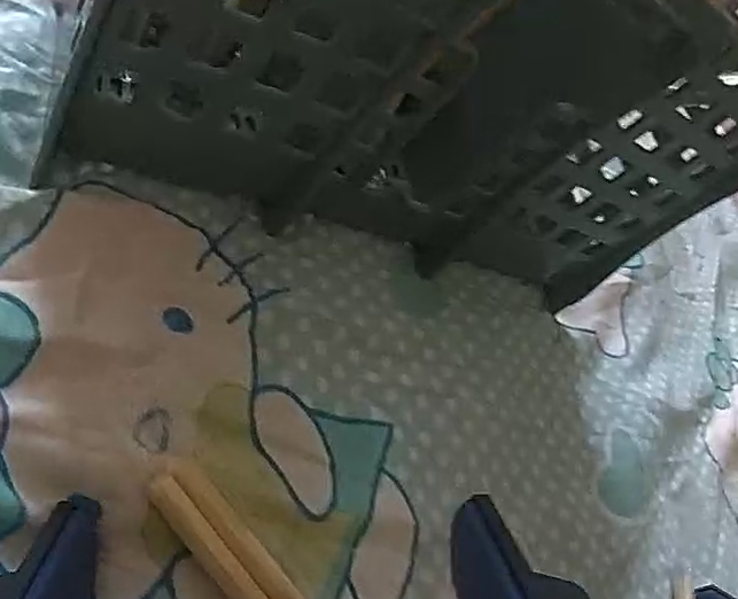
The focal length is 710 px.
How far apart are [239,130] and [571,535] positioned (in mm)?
135

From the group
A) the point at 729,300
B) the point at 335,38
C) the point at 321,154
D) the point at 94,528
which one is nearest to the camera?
the point at 94,528

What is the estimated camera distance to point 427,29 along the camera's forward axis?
12.7 cm

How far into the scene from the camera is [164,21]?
0.376ft

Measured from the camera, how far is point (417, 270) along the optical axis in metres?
0.193

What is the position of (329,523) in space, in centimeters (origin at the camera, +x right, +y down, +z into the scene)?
(-0.7, 4.5, 13.8)

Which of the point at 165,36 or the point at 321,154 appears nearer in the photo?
the point at 165,36

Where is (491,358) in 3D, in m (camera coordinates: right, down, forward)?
(0.034, 0.016, 0.195)

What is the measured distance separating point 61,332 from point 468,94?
3.78 inches

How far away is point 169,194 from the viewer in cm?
15.2

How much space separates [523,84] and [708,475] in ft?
0.606

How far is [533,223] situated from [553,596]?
123 millimetres

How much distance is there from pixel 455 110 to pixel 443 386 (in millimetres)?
68

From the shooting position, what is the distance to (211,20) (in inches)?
4.59

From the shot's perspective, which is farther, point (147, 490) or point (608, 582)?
point (608, 582)

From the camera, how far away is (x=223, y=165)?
0.153 metres

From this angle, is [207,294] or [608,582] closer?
[207,294]

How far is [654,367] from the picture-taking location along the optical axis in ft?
0.841

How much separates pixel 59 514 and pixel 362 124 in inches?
3.80

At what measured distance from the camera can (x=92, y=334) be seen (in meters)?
0.124

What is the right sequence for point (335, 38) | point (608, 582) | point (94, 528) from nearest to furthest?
point (94, 528)
point (335, 38)
point (608, 582)

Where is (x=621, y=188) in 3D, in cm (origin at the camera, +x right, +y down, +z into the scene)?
(7.0, -3.1, 18.5)

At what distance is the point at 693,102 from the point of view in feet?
0.507
